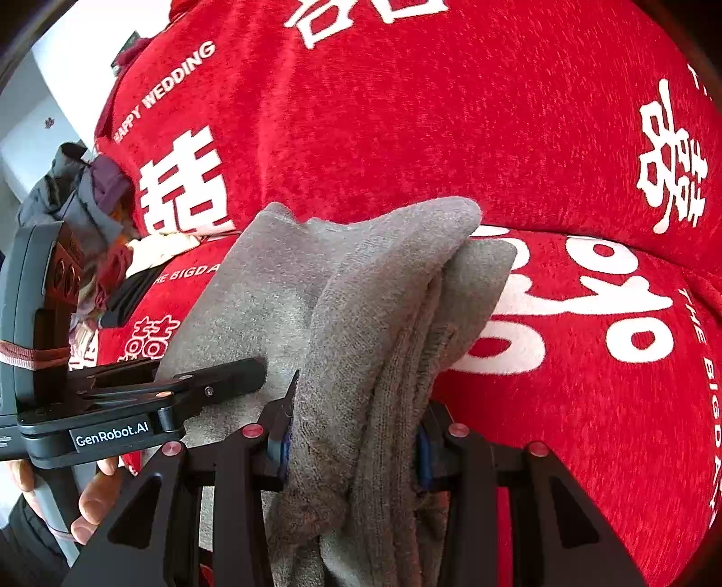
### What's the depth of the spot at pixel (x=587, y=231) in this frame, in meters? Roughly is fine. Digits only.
0.26

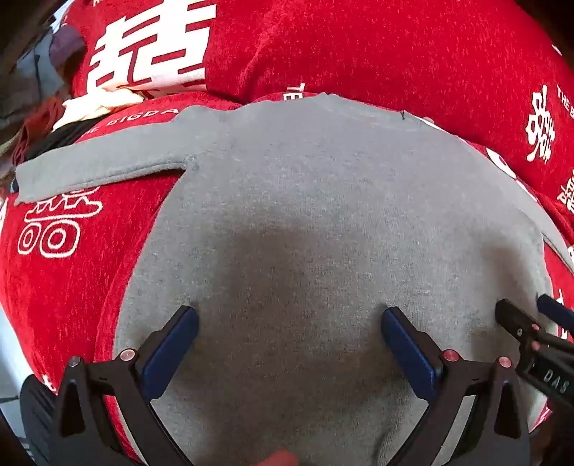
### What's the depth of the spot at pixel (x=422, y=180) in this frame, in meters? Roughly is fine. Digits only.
0.18

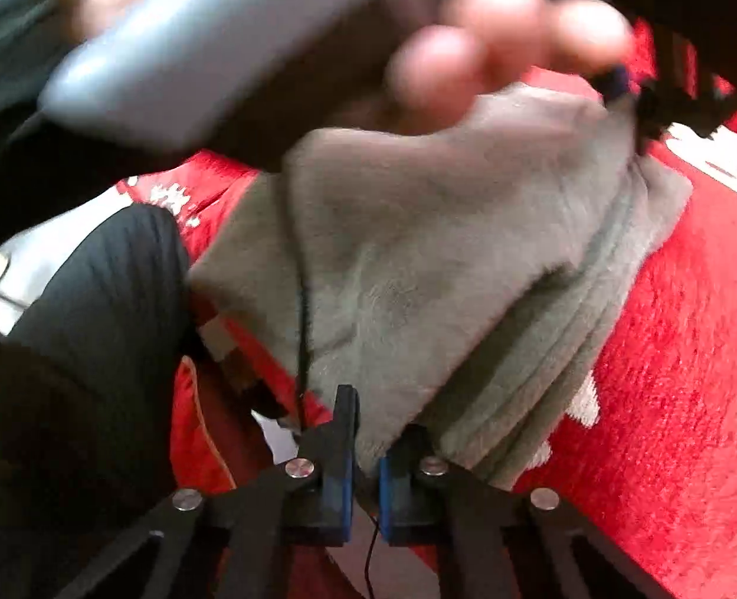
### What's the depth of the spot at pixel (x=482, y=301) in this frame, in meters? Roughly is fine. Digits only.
0.10

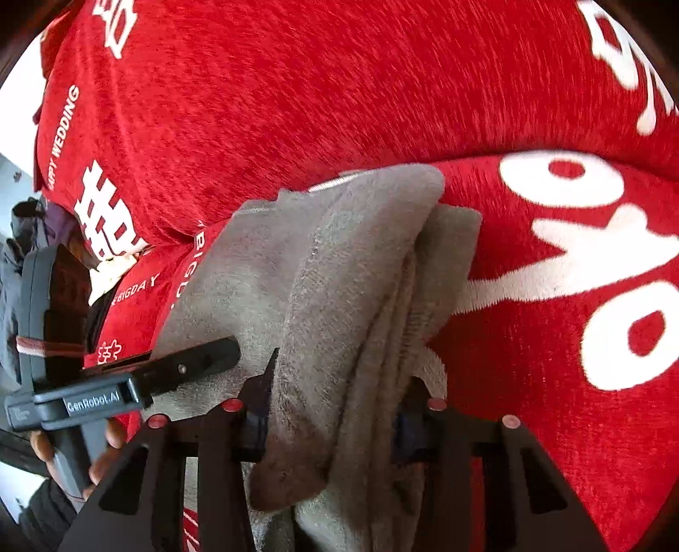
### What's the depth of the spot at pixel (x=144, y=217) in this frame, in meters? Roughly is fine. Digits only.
0.35

